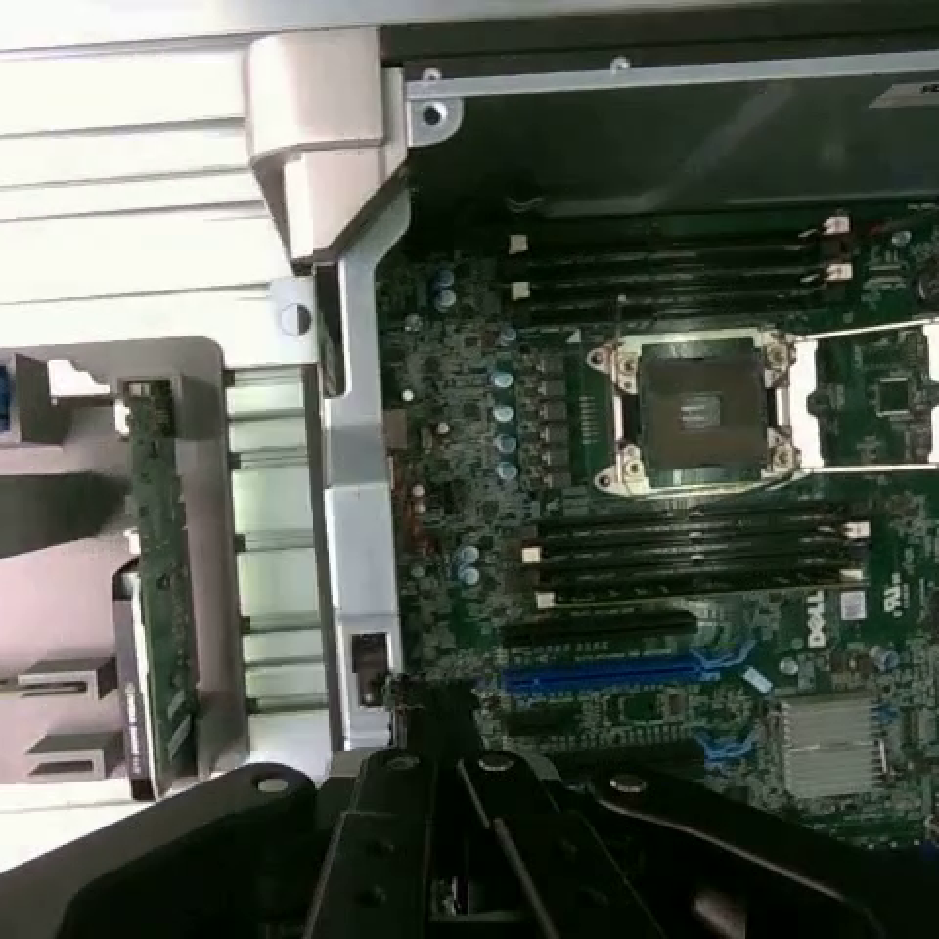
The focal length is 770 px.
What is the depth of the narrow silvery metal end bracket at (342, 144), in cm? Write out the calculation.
True span ≈ 4.2 cm
Edges: (248, 150), (405, 140)
Span in the image = √((405 - 248)² + (150 - 140)²) = 157 px
Distance = focal length × true span / span in the image = 770 × 4.2 / 157 = 20.6 cm
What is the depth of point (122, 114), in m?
0.36
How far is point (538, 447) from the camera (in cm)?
35.1
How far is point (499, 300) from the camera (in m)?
0.34
